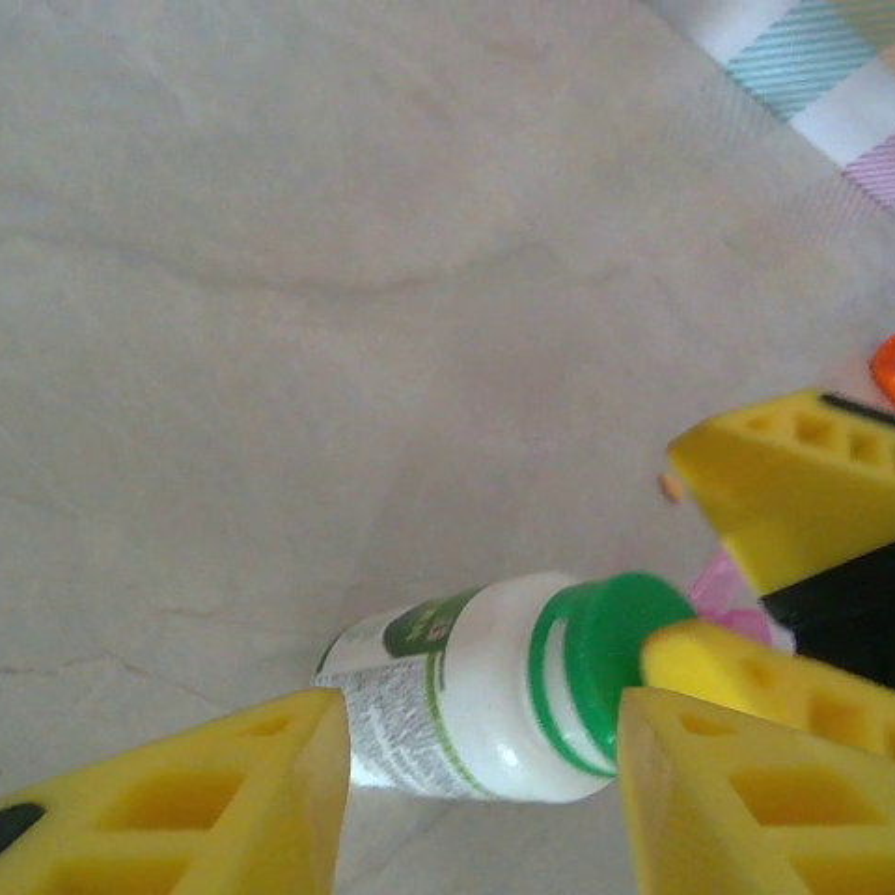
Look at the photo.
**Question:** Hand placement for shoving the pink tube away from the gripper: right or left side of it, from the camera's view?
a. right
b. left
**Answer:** b

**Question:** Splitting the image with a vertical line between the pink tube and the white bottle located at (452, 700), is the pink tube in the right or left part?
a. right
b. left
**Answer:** a

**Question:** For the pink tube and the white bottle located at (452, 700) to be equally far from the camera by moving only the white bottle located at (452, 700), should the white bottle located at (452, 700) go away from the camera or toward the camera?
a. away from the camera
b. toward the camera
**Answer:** a

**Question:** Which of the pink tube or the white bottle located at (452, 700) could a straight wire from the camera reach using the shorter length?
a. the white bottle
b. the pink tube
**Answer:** a

